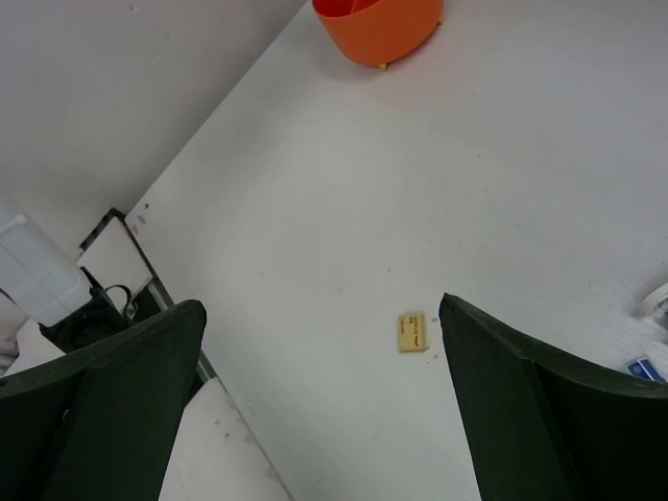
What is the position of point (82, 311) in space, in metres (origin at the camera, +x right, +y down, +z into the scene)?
(-0.254, 0.058, 0.410)

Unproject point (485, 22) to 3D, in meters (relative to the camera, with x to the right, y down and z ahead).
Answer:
(0.176, -0.271, 0.479)

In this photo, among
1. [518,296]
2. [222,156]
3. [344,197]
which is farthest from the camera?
[222,156]

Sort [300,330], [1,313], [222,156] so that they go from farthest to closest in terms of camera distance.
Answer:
[1,313]
[222,156]
[300,330]

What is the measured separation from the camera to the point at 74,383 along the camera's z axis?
7.8cm

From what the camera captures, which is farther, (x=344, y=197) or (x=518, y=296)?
(x=344, y=197)

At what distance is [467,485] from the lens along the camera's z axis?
1.015 feet

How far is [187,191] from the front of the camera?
63.9 cm

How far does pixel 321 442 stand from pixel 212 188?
395mm

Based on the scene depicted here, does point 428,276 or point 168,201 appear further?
point 168,201

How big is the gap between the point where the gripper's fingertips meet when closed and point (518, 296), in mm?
252

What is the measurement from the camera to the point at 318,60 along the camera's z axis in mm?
607

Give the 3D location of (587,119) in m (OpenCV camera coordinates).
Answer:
(0.230, -0.123, 0.374)

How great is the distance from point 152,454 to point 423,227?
13.55 inches

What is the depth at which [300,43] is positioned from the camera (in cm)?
64.8

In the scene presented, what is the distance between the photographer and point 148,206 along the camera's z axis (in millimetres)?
679

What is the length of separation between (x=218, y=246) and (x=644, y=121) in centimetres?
48.0

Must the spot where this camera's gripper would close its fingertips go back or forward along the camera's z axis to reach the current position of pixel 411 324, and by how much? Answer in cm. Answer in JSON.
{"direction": "forward", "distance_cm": 22.4}

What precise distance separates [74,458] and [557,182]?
393mm

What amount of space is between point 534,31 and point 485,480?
1.579 feet

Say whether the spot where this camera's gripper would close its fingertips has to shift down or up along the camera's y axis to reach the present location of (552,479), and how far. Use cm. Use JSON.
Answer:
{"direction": "down", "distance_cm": 2.2}

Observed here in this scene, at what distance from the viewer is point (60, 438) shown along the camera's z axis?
2.87 inches

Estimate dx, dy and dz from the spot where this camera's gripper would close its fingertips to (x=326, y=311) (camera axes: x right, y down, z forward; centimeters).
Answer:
(-0.5, 4.1, 28.2)

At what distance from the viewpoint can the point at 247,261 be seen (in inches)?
20.30

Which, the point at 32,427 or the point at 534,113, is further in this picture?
the point at 534,113

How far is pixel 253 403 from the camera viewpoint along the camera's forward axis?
0.431 metres

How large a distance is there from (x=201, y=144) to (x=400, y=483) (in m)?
0.567
